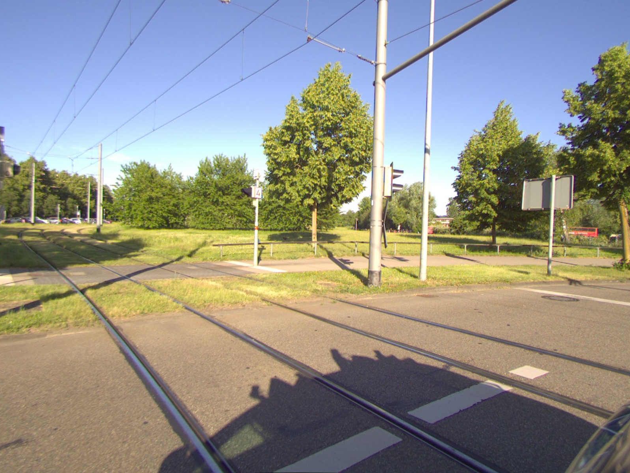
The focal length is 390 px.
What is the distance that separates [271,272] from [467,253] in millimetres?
14009

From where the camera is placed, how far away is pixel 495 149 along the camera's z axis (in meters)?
23.1

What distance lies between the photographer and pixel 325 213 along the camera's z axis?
47764mm

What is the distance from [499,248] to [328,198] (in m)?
11.4

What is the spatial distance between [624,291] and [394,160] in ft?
23.1

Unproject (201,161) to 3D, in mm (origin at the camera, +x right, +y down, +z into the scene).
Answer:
(-14944, -9477, 50330)

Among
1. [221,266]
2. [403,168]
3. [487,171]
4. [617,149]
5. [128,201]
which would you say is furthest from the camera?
[128,201]

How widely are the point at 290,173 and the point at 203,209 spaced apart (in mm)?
27621

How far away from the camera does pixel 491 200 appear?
24489 millimetres

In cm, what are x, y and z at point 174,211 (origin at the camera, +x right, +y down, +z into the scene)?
(-1831, -317, 5001)

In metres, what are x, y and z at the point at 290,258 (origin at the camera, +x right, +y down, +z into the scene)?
(-1.11, 0.93, 17.45)

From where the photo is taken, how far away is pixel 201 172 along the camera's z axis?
1874 inches

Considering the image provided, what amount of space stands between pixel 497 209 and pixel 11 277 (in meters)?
23.5

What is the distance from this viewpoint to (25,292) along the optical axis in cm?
765

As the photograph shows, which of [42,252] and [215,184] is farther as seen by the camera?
[215,184]

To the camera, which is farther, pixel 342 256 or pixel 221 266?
pixel 342 256

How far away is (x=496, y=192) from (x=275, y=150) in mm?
13408

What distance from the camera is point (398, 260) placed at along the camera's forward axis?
17437 millimetres

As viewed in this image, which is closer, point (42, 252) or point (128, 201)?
point (42, 252)

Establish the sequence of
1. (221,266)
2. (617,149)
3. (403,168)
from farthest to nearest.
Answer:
1. (617,149)
2. (221,266)
3. (403,168)

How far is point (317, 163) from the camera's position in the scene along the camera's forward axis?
18952 mm

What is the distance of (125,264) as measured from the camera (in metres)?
13.5

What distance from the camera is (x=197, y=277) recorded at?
35.8ft
